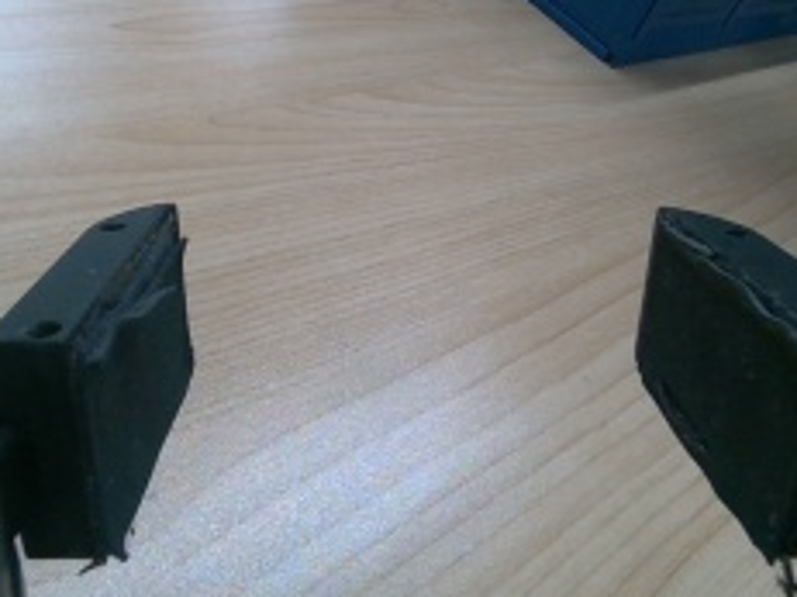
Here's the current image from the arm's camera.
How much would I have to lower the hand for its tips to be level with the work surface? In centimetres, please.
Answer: Approx. 7.7 centimeters
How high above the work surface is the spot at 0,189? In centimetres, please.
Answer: Approx. 0.0 centimeters
